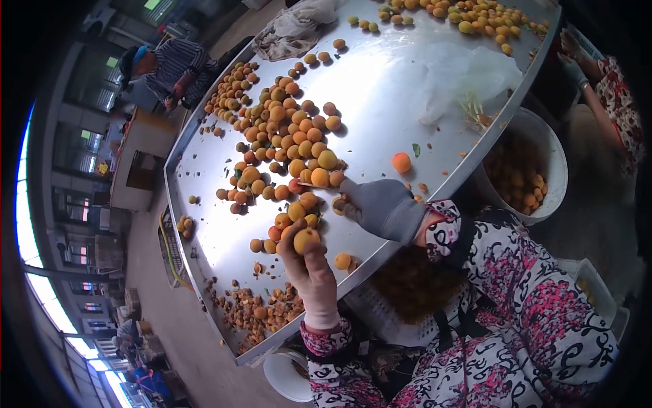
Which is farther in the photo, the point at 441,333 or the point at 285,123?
the point at 285,123

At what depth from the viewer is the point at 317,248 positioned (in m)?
0.250

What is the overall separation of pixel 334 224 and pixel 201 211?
1.869ft

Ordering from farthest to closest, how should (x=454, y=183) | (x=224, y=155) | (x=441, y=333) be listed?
(x=224, y=155), (x=441, y=333), (x=454, y=183)

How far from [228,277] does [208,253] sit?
0.439ft

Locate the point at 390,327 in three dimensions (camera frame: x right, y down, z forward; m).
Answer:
(0.175, 0.372, 0.564)

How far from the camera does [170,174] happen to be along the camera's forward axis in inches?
34.12

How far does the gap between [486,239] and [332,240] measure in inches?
12.88

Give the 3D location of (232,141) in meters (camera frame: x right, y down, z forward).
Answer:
(-0.379, -0.251, 0.680)

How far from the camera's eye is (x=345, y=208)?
291mm

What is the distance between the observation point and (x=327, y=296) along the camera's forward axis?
262 mm

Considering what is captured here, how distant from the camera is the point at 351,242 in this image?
44.4 cm

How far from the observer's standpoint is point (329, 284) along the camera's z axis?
0.263 meters

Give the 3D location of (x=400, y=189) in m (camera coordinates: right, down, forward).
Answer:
(0.090, -0.027, 0.277)

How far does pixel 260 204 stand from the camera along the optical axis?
1.855ft

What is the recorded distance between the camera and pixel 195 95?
90.7 centimetres

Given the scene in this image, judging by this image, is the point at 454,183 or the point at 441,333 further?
the point at 441,333

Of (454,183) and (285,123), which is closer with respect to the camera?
(454,183)

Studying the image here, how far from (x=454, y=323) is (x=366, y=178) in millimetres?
438

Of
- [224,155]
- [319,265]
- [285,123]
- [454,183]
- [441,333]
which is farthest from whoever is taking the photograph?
[224,155]

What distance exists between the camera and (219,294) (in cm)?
60.1

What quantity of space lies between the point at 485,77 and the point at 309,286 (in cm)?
56.2

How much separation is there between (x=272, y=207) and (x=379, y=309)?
0.451 m
